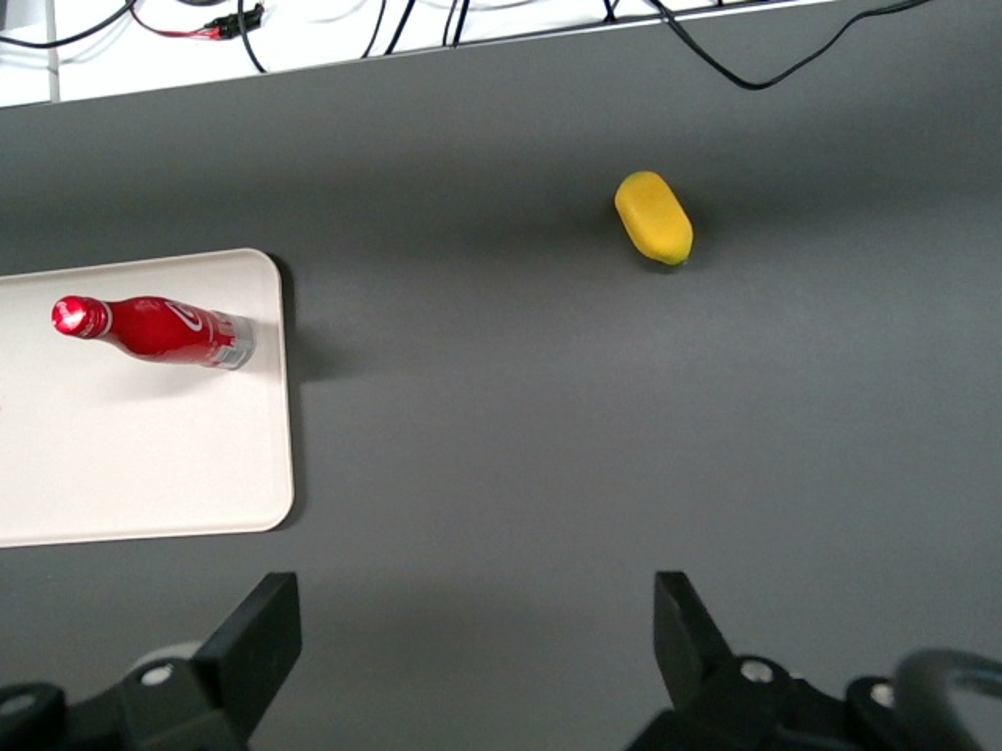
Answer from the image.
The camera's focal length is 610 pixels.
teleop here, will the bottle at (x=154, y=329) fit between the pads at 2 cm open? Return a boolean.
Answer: false
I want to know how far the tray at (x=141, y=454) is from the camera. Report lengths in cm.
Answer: 58.2 cm, roughly.
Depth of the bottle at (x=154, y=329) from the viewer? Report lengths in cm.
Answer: It's 45.1 cm away.
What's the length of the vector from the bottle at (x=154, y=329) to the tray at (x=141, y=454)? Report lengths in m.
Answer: Looks like 0.194 m.
